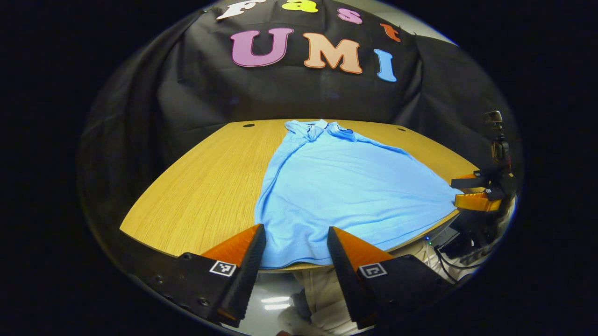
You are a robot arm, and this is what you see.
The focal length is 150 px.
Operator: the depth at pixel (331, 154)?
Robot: 342 mm
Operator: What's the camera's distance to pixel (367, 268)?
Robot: 64 mm
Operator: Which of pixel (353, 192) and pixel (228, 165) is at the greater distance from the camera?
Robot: Pixel (228, 165)
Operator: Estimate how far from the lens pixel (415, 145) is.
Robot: 458 mm
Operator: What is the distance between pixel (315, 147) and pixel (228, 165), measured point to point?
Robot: 220 mm
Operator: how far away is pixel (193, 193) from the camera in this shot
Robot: 208 mm
